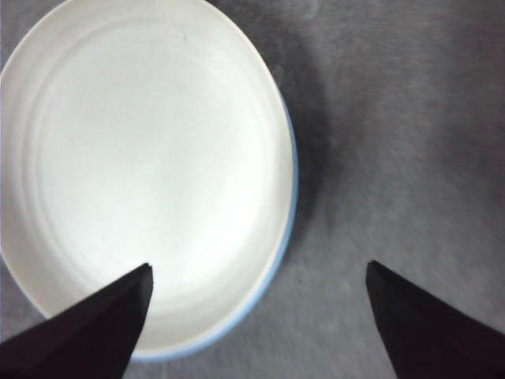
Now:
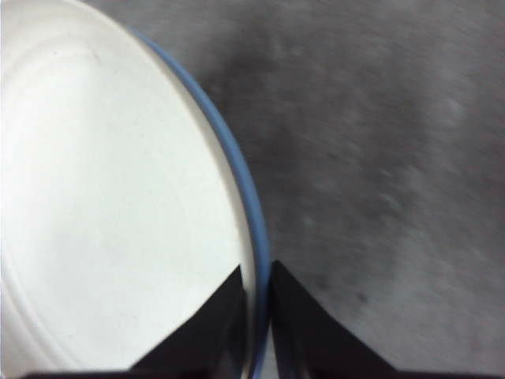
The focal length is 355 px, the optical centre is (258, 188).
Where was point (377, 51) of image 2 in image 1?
out of view
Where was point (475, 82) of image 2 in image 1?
out of view
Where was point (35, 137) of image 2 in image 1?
out of view
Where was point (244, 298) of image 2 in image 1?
on the gripper
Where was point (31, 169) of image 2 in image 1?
out of view
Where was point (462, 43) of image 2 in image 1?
out of view
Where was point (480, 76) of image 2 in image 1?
out of view
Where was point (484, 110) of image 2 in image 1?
out of view
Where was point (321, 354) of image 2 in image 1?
on the gripper
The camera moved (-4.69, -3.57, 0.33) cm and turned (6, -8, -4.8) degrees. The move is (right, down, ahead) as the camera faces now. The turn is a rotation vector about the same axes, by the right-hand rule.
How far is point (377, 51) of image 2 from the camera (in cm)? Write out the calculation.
Match in image 1: out of view, so can't triangulate
Estimated depth ≈ 22.3 cm
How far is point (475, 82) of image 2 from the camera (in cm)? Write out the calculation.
Match in image 1: out of view, so can't triangulate
Estimated depth ≈ 19.6 cm
